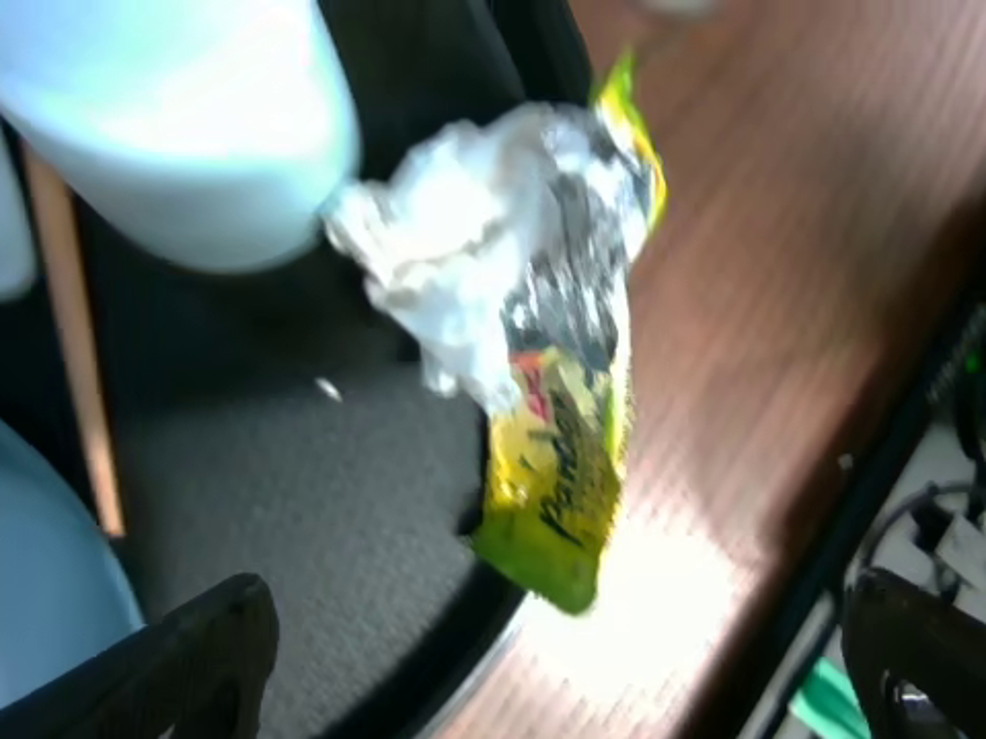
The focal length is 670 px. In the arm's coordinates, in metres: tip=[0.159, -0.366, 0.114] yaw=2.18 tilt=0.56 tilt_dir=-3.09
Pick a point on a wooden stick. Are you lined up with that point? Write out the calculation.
Wooden stick: pixel (52, 198)
Going straight down, the gripper lands at: (439, 482)
Gap right in the image ≈ -0.102 m
Gap up in the image ≈ 0.078 m
Image right, in the arm's axes = (cos(yaw), sin(yaw)) = (cos(2.18), sin(2.18)) = (-0.572, 0.820)
Image up, in the arm's axes = (-sin(yaw), cos(yaw)) = (-0.820, -0.572)
Move = gap right × image right + gap up × image up = -0.102 × (-0.572, 0.820) + 0.078 × (-0.820, -0.572) = (-0.006, -0.128) m
New position = tip + move = (0.159, -0.366) + (-0.006, -0.128) = (0.153, -0.494) m
Length of the move = √((-0.006)² + (-0.128)²) = 0.128 m
Lined up (within 0.02 m)? 0.128 ≥ 0.02, so no
